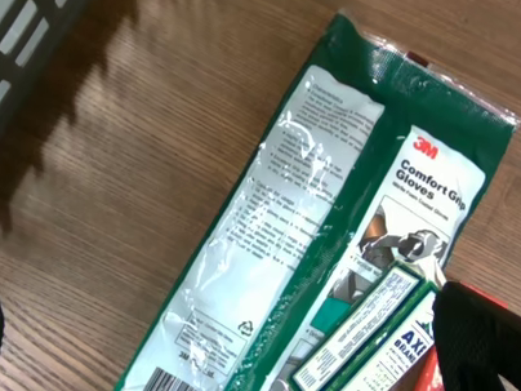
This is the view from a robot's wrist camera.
> Looking at this frame, how far are the fingertips from the packet at (x=249, y=294)?
14.2 centimeters
